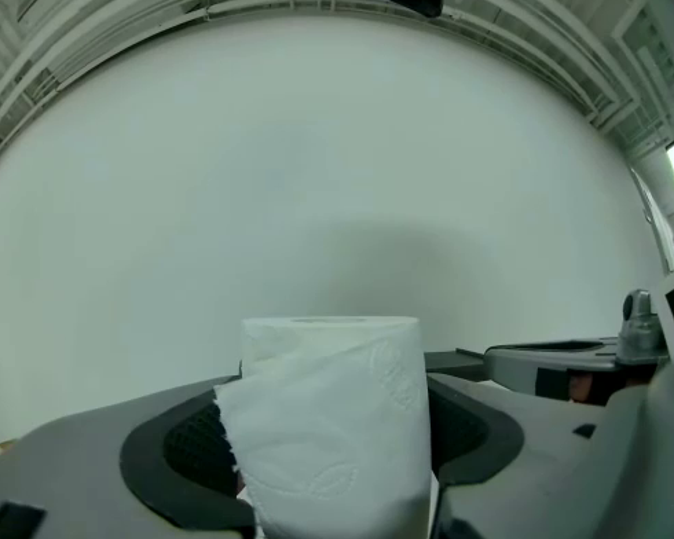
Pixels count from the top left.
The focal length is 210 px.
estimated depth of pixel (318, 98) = 16 in
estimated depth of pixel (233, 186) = 13 in
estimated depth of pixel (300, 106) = 15 in
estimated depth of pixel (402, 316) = 11 in
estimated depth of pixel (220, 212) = 12 in
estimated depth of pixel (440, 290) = 12 in
